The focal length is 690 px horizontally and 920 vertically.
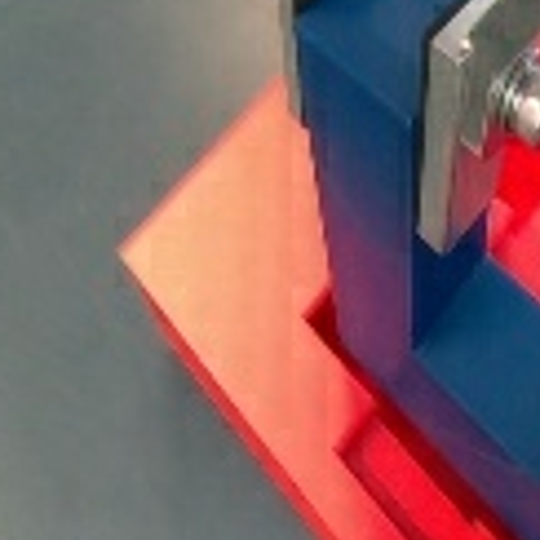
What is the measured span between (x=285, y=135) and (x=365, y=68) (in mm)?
127

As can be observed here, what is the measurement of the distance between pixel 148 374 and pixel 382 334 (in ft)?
0.439

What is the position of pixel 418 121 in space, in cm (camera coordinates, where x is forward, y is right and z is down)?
(12.1, 2.6, -2.0)

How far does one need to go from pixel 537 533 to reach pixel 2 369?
0.226m

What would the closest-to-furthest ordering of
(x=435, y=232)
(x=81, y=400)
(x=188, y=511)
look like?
(x=435, y=232)
(x=188, y=511)
(x=81, y=400)

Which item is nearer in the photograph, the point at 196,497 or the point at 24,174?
the point at 196,497

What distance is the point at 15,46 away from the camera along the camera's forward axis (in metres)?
0.380

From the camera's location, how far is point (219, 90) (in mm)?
341

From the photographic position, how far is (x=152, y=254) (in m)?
0.245

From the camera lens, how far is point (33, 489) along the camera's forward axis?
28.0 centimetres

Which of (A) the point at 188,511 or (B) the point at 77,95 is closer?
(A) the point at 188,511

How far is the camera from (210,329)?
22.8cm

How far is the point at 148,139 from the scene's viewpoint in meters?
0.338

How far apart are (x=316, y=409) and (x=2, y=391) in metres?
0.154

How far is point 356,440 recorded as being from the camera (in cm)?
20.9

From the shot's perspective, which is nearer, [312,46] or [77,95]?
[312,46]

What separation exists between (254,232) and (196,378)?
62mm

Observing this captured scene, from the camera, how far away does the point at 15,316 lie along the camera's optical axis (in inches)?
12.34

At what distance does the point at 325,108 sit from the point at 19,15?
297 mm

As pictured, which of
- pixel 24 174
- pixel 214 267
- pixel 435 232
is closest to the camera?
pixel 435 232

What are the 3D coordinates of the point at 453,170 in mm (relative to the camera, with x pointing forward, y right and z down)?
(121, 33, -13)

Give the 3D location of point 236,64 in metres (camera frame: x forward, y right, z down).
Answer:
(0.345, -0.016, -0.076)

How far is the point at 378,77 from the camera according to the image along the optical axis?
0.125 m
